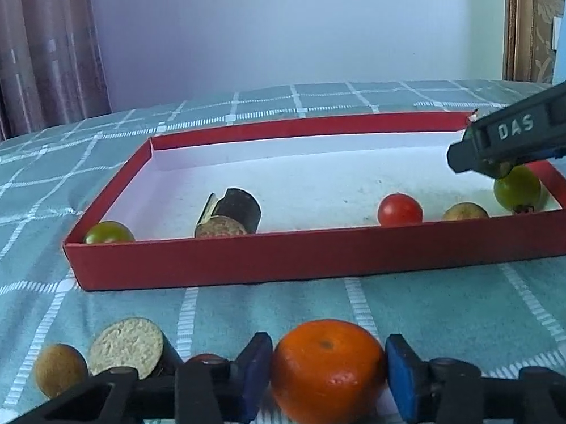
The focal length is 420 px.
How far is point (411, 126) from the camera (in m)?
0.377
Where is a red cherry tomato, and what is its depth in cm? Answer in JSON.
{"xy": [397, 210], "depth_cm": 25.4}
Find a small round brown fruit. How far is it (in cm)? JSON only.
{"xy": [60, 368], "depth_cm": 15.1}
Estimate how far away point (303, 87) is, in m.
0.652
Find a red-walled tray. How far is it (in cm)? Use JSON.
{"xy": [321, 178], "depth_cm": 33.6}
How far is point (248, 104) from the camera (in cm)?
57.6
